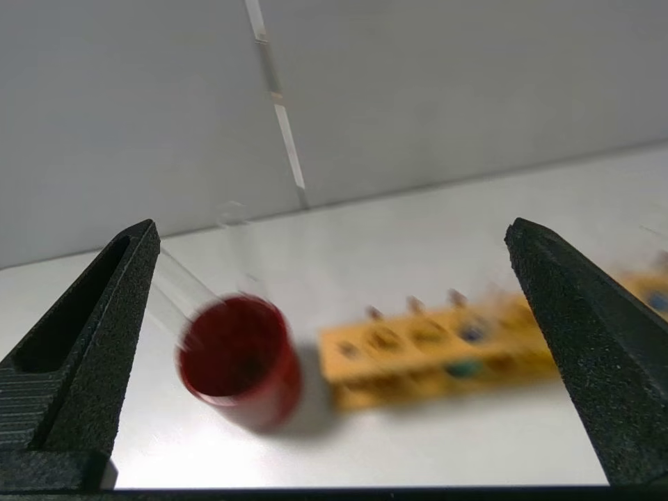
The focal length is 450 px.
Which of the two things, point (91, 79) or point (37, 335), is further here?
point (91, 79)

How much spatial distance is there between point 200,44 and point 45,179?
0.702ft

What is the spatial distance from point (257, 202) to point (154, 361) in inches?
7.41

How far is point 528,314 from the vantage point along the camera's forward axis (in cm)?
29.9

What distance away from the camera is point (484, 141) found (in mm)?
440

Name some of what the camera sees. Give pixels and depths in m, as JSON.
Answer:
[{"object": "emptied tube", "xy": [187, 289], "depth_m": 0.454}]

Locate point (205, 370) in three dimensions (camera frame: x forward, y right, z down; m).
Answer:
(0.328, -0.096, 0.089)

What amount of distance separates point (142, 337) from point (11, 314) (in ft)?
0.561

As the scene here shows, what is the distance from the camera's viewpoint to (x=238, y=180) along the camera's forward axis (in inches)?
17.38

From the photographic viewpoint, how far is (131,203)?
17.75 inches

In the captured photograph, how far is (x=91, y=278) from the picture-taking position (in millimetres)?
89

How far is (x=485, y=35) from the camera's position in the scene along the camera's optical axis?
0.349m

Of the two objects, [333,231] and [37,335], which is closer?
[37,335]

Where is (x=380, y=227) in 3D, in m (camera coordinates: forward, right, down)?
(0.468, 0.048, -0.024)

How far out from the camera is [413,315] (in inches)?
12.02

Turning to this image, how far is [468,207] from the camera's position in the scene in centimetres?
46.8

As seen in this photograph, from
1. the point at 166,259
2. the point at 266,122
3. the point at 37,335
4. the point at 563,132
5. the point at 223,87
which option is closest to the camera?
the point at 37,335

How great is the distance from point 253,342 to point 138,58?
23.8cm
